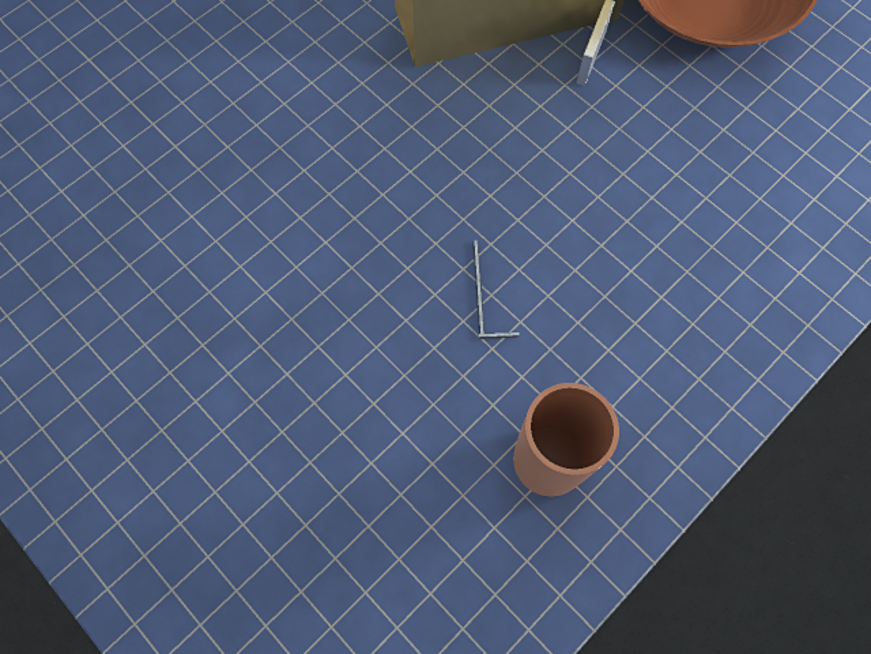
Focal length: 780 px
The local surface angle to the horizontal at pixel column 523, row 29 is 90 degrees.
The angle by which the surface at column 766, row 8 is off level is 29 degrees.
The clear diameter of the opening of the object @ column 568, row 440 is 47 mm.
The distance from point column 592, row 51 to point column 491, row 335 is 244 mm.
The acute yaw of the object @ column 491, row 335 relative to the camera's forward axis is 2 degrees.
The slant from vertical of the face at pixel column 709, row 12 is 90 degrees.
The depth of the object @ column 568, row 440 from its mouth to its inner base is 94 mm.
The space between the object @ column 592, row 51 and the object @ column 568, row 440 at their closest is 288 mm.
